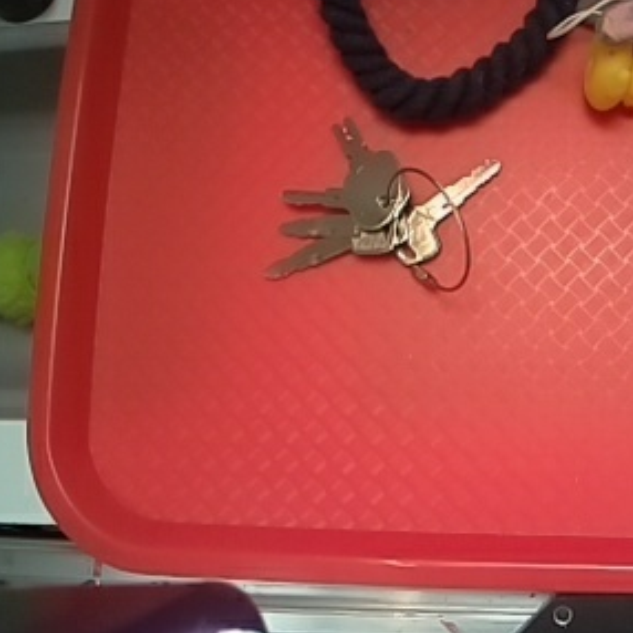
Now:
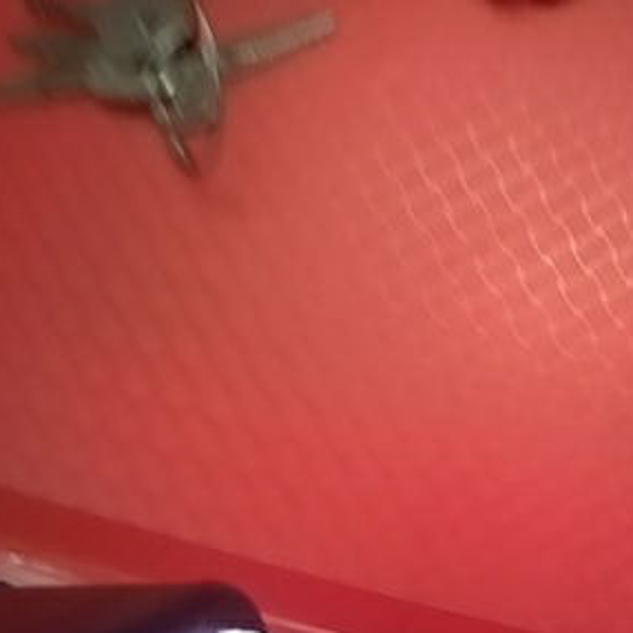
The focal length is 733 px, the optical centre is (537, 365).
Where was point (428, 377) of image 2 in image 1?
[625, 387]
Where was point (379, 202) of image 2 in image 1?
[562, 279]
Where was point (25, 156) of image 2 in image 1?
[316, 305]
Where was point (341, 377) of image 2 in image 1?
[568, 400]
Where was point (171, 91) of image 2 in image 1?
[405, 237]
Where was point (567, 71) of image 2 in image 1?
out of view
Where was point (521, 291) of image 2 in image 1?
out of view
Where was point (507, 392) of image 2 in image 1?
out of view
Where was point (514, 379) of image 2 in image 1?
out of view
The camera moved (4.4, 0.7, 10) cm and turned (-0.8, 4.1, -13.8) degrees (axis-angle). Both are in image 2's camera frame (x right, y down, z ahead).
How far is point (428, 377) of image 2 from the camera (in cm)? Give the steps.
In image 1: (625, 387)
Lens distortion: small
Without the rotation = (625, 387) rotated by (0.8, -4.1, 13.8) degrees = (566, 391)
Shift in x = 566 - 428 = 138 px
Pixels from centre = 566 - 537 = 29 px
Depth = (focal length * move right - pixels from centre * move ahead) / shift = (733 * 4.4 - 29 * 10) / 138 = (3225.2 - 290) / 138 = 2935.2 / 138 = 21.3 cm
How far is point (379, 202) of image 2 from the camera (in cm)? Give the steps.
In image 1: (562, 279)
Lens distortion: small
Without the rotation = (562, 279) rotated by (0.8, -4.1, 13.8) degrees = (531, 271)
Shift in x = 531 - 379 = 152 px
Pixels from centre = 531 - 537 = -6 px
Depth = (focal length * move right - pixels from centre * move ahead) / shift = (733 * 4.4 - (-6) * 10) / 152 = (3225.2 - (-60)) / 152 = 3285.2 / 152 = 21.6 cm
